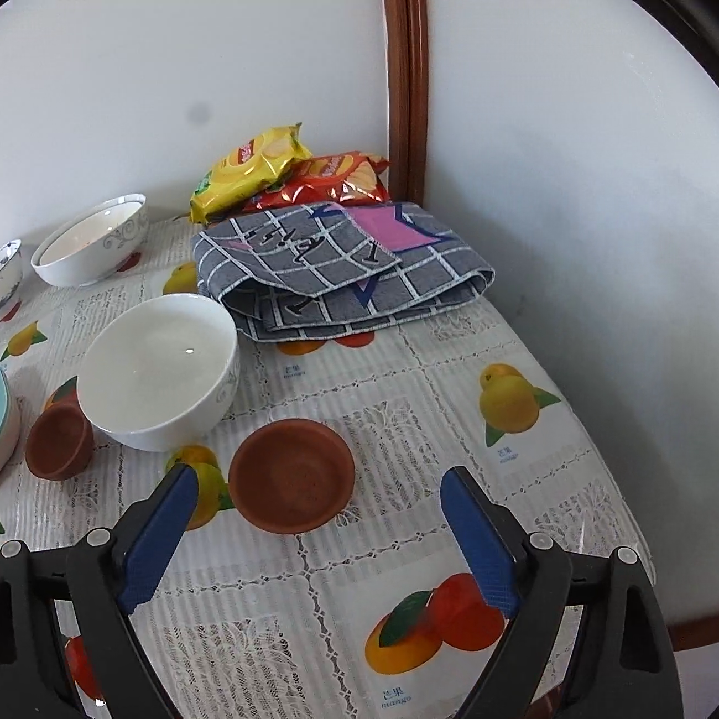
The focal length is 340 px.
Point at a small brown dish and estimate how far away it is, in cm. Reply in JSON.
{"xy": [292, 473], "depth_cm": 19.8}
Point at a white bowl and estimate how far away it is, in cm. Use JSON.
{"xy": [157, 378], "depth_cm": 25.6}
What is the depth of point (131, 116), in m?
0.36
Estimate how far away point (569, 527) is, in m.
0.17
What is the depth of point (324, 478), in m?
0.20
